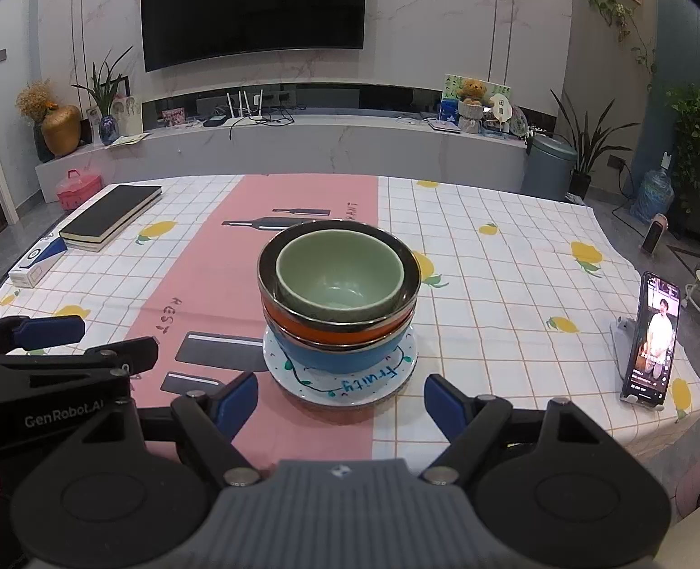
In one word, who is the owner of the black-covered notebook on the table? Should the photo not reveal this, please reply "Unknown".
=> Unknown
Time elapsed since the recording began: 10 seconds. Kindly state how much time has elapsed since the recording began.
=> 10 seconds
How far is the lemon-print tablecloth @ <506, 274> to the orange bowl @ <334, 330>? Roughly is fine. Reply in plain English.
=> 306 mm or so.
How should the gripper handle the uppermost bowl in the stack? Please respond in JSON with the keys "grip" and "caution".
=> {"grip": "Hold the rim gently and lift straight up", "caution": "Avoid tipping or knocking the bowls beneath"}
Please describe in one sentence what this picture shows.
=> A robotic gripper faces a stack of bowls on a plate, set on a table with a patterned covering in a room with a wall-mounted screen.
